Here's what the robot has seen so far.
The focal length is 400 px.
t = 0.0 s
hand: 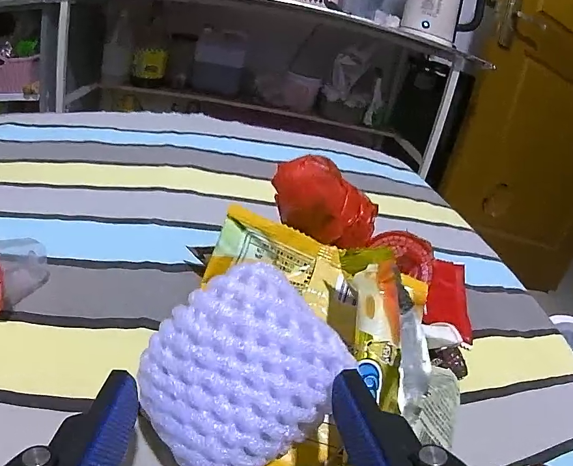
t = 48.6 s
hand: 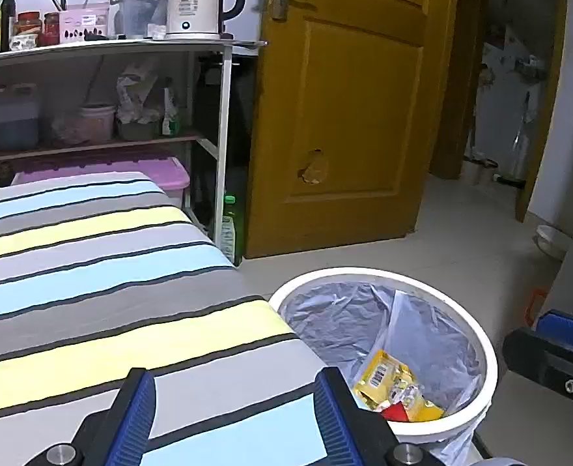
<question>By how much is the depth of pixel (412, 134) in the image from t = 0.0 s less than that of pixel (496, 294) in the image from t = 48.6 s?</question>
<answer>0.218 meters</answer>
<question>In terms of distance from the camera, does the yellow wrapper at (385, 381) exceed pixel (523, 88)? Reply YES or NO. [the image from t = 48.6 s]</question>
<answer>NO</answer>
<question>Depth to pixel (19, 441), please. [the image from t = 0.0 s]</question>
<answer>0.116 meters</answer>
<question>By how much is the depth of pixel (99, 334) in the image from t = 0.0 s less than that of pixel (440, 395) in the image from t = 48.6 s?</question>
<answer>0.224 meters</answer>
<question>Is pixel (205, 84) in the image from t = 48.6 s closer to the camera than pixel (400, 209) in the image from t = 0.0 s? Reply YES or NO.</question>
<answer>NO</answer>
